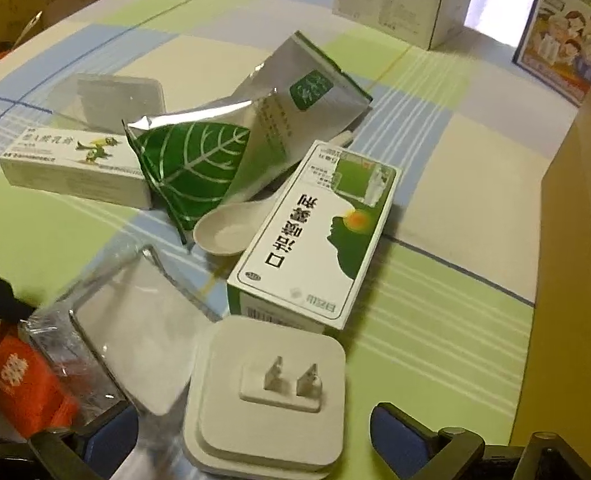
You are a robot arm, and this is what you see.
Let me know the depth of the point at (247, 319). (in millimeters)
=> 158 millimeters
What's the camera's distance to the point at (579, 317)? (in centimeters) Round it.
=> 16 centimeters
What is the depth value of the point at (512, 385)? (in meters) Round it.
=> 0.19 meters
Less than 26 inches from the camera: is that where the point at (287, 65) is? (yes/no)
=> Yes
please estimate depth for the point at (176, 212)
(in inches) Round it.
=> 9 inches
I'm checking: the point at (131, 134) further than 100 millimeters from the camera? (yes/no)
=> Yes
